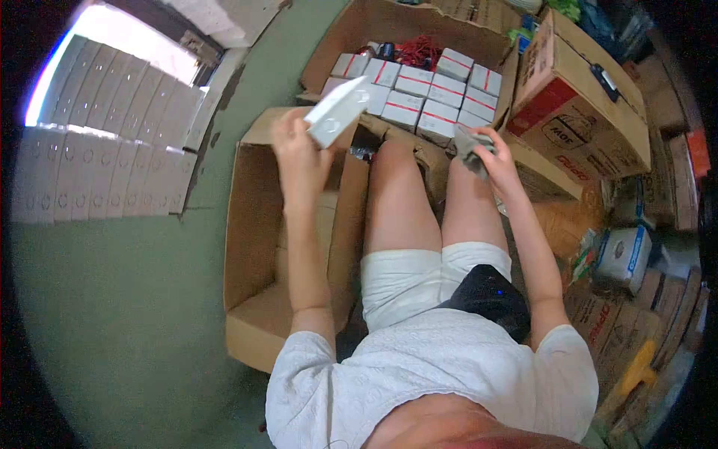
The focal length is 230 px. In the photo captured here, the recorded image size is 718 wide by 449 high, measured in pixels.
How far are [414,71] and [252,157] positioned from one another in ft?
2.054

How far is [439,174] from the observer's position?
25.10 inches

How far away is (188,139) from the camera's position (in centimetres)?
34.0

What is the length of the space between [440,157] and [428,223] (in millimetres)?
258

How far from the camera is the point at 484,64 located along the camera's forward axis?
63.9 centimetres

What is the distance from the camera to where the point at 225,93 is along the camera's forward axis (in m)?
0.381

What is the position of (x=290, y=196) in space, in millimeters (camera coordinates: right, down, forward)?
(-111, -46, 324)

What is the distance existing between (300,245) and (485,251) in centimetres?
38.9

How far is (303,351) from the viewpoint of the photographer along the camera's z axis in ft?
0.866

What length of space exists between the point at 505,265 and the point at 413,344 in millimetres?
343

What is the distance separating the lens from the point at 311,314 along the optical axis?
357 millimetres

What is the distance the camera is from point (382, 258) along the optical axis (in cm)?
51.0

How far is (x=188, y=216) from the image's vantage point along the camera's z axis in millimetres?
425

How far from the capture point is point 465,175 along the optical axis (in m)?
0.533

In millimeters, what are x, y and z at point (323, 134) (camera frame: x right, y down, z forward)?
(-61, -137, 313)

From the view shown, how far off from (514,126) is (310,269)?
68.3 centimetres

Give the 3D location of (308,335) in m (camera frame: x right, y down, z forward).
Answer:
(-0.082, 0.154, 0.300)
